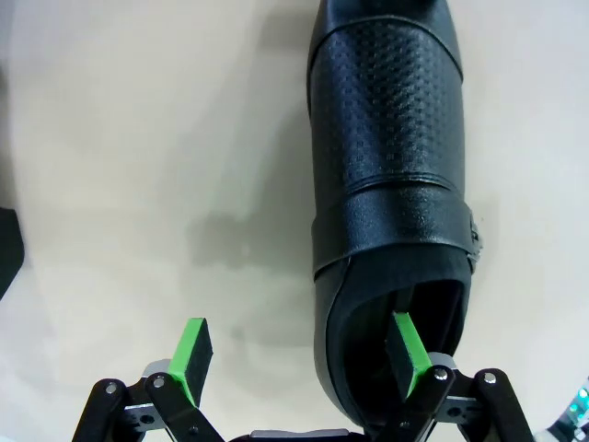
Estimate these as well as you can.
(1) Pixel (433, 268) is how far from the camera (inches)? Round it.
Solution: Around 4 inches.
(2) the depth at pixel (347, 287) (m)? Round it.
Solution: Around 0.12 metres.
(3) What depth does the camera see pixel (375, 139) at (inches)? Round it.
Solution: Around 5 inches.
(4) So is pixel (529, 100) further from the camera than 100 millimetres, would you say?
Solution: Yes.
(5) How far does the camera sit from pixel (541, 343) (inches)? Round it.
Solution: Around 11 inches.
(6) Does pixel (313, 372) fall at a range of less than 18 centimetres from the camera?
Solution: No.
